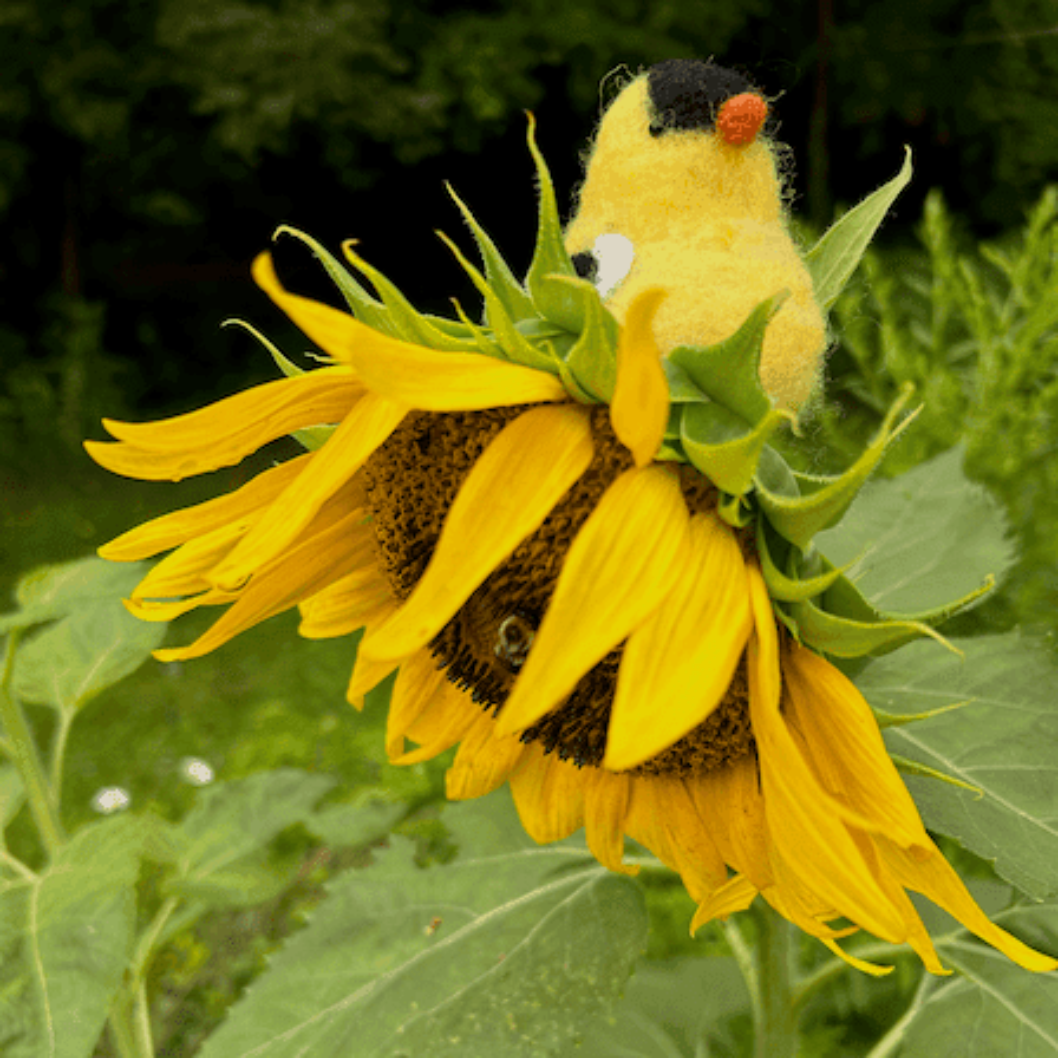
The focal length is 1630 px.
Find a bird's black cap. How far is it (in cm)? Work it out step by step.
Position in the image: (690, 93)
Endpoints: (652, 105), (747, 79)
Span in the image = sqrt((747 - 652)^2 + (105 - 79)^2) = 98 px
Actual span: about 2.4 cm
Depth = focal length * actual span / span in the image = 1630 * 2.4 / 98 = 39.9 cm
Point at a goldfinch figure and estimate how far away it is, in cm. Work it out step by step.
Position in the image: (697, 220)
Endpoints: (634, 81), (785, 407)
Span in the image = sqrt((785 - 634)^2 + (407 - 81)^2) = 359 px
Actual span: about 8.7 cm
Depth = focal length * actual span / span in the image = 1630 * 8.7 / 359 = 39.5 cm
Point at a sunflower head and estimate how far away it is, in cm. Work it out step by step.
Position in the image: (586, 532)
Endpoints: (303, 234), (926, 964)
Span in the image = sqrt((926 - 303)^2 + (964 - 234)^2) = 960 px
Actual span: about 20.7 cm
Depth = focal length * actual span / span in the image = 1630 * 20.7 / 960 = 35.1 cm
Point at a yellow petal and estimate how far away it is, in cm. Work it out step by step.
Position in the image: (806, 797)
Endpoints: (749, 570), (886, 938)
Span in the image = sqrt((886 - 749)^2 + (938 - 570)^2) = 393 px
Actual span: about 8.1 cm
Depth = focal length * actual span / span in the image = 1630 * 8.1 / 393 = 33.6 cm
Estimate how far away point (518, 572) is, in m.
0.36
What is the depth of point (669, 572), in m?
0.33
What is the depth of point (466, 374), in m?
0.33
